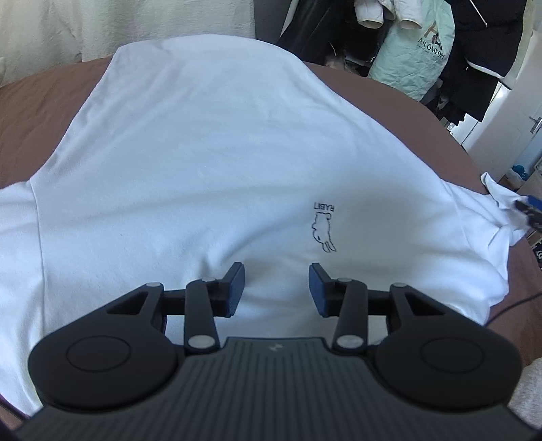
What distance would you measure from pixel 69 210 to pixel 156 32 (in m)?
0.550

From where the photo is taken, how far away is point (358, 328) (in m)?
0.066

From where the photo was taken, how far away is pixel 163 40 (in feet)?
1.107

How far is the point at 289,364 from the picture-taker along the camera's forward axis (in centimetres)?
5.3

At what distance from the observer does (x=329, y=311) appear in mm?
101

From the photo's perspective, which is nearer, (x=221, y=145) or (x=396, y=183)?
(x=221, y=145)

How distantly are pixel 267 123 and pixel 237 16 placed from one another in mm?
481

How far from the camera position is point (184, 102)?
10.10 inches

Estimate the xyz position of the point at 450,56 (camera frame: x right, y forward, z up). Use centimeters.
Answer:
(90.9, 87.3, 81.7)

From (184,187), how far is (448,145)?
567mm

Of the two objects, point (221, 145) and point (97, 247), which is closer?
point (97, 247)

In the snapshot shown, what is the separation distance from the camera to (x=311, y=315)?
154 millimetres

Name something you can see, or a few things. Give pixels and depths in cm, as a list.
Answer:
- pale green bag [417, 48]: 69.9 cm
- white T-shirt [217, 163]: 21.3 cm

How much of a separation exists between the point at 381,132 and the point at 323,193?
0.580 ft

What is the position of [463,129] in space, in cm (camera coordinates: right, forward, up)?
(219.9, 222.5, 100.3)

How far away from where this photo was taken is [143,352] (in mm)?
53

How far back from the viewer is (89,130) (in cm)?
19.3

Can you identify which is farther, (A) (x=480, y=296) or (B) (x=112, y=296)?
(A) (x=480, y=296)
